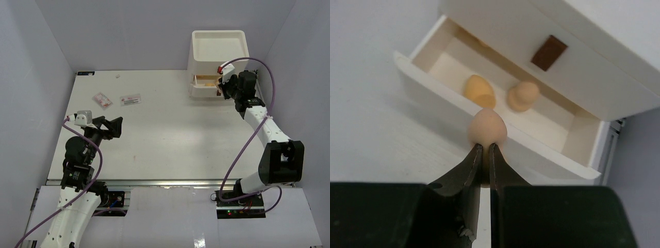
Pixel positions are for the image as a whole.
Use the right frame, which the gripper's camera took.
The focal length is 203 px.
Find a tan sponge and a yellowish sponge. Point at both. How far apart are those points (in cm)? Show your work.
Tan sponge: pixel (523, 95), depth ≈ 26.3 cm
Yellowish sponge: pixel (478, 90), depth ≈ 25.8 cm
Difference across the image ≈ 5.8 cm
Depth difference = 26.3 - 25.8 = 0.5 cm
Distance = √(difference across the image² + depth difference²) = √(5.8² + 0.5²) = 5.8 cm
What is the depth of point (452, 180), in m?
0.081
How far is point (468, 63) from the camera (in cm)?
30.0
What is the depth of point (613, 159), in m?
0.490
